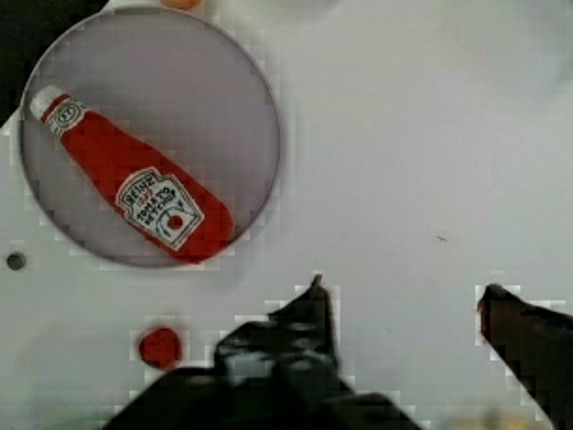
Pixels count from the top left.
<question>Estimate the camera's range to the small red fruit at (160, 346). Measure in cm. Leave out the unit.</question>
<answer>57.1</answer>
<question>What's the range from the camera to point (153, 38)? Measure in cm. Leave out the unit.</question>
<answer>54.4</answer>
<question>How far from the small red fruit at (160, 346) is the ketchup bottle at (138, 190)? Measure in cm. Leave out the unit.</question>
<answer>16.1</answer>
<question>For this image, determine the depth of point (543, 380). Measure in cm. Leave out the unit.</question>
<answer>13.5</answer>
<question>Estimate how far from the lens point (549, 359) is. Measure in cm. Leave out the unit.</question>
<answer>13.3</answer>
